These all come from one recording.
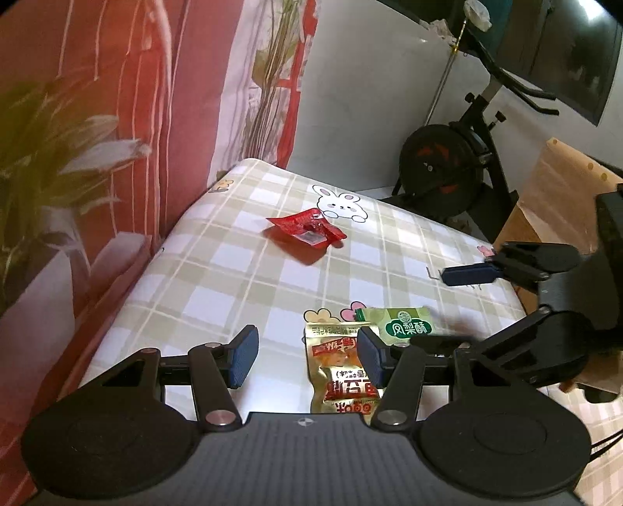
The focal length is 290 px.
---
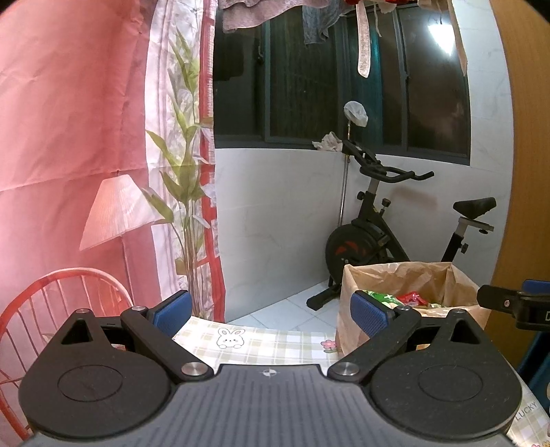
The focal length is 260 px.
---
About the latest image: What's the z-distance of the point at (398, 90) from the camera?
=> About 1493 mm.
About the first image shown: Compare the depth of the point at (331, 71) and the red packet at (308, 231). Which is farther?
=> The point at (331, 71).
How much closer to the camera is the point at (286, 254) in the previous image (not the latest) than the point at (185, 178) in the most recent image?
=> 421 mm.
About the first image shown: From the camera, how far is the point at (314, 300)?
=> About 250 mm.
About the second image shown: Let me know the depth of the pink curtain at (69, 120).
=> About 295 mm.
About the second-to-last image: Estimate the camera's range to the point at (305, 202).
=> About 372 mm.
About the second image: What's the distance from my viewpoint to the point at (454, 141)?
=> About 1213 mm.
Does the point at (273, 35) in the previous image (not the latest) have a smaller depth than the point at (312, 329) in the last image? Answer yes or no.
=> Yes.
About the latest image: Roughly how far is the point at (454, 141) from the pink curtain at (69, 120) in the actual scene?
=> About 1762 mm.
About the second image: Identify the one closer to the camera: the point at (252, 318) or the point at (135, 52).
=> The point at (135, 52).
